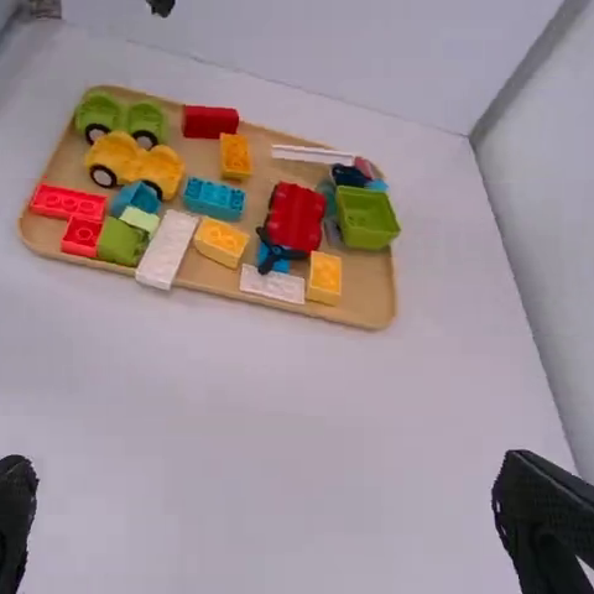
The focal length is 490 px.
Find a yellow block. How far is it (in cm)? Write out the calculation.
Location: (219, 241)
Endpoints: (196, 231), (242, 252)
Apparent size = sqrt((242 - 196)^2 + (252 - 231)^2) = 51 px
Actual size: about 5.0 cm
Distance = focal length * actual size / apparent size = 490 * 5.0 / 51 = 48.0 cm
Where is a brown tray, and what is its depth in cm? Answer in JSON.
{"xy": [368, 306], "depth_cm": 50.8}
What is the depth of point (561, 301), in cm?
56.3
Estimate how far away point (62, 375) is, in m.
0.384
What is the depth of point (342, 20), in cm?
64.2
